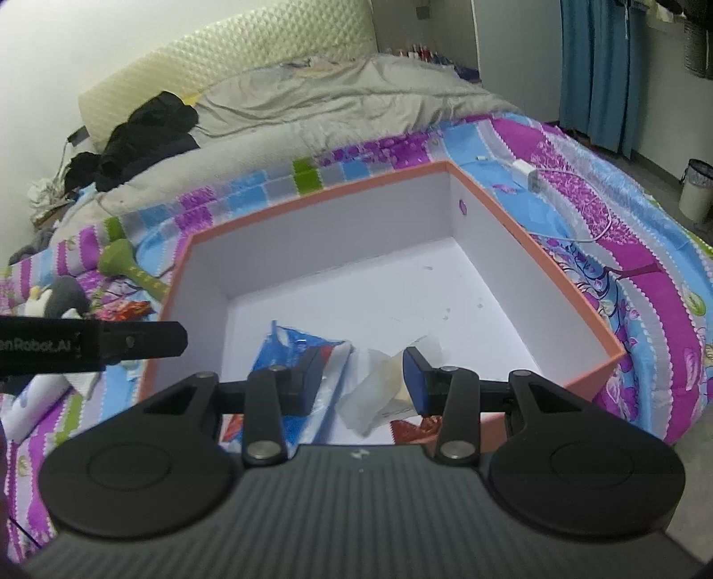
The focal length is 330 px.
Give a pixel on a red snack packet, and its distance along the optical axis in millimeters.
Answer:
(408, 430), 235 millimeters

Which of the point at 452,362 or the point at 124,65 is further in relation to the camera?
the point at 124,65

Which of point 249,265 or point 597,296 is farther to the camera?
point 249,265

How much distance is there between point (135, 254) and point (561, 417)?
29.23 inches

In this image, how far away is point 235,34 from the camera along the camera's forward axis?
1.354 metres

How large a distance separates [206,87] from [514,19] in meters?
1.779

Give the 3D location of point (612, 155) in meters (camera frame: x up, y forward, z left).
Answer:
(0.772, 1.536, -1.592)

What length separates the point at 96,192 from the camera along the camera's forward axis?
913 mm

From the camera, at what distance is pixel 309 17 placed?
1.390 m

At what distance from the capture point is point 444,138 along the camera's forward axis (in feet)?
1.999

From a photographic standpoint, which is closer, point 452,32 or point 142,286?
point 142,286

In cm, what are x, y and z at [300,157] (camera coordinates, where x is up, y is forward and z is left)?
(24.6, 63.8, 12.4)

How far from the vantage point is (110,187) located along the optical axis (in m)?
0.818

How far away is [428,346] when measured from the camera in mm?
302

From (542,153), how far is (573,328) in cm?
45.8

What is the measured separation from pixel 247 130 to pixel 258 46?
1.042m

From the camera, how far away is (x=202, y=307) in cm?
36.1

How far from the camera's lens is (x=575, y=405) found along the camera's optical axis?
0.071 m
